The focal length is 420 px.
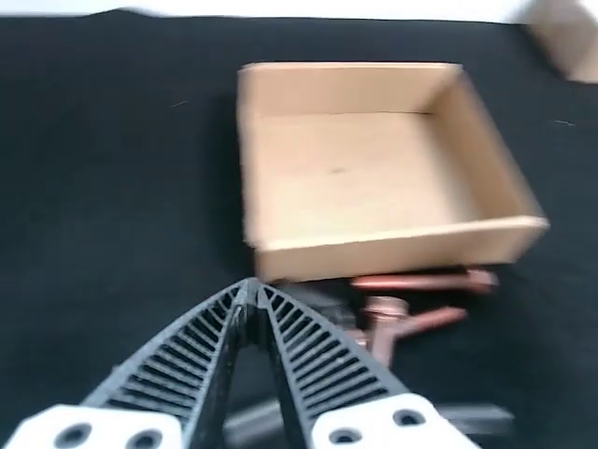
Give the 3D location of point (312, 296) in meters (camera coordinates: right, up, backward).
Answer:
(0.007, -0.040, -0.230)

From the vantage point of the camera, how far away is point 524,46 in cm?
41.9

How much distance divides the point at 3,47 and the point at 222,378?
0.466 m

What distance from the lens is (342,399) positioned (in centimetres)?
8.3

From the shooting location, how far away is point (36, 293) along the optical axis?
245 mm

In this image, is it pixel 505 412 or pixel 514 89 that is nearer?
pixel 505 412

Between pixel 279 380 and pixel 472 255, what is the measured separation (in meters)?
0.170

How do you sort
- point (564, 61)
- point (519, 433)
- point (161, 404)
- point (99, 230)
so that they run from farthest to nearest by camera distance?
point (564, 61)
point (99, 230)
point (519, 433)
point (161, 404)

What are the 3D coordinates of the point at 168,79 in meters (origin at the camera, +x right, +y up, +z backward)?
(-0.121, 0.133, -0.393)

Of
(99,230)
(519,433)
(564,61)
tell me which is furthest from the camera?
(564,61)

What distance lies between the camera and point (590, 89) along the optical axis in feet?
1.209

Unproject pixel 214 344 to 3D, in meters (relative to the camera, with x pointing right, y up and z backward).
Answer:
(-0.020, -0.029, -0.101)

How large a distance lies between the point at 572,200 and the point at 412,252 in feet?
0.459

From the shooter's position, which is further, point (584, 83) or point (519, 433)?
point (584, 83)

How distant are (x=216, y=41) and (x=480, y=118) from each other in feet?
0.907

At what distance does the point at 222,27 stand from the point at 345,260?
0.333m

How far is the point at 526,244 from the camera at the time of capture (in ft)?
0.850

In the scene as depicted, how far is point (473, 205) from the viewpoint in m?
0.273

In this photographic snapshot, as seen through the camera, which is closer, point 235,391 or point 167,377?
point 167,377

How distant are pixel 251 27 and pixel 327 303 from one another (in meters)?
0.340

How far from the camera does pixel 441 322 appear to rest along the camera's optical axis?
0.728ft

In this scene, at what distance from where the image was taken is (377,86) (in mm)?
316

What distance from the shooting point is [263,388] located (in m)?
0.206
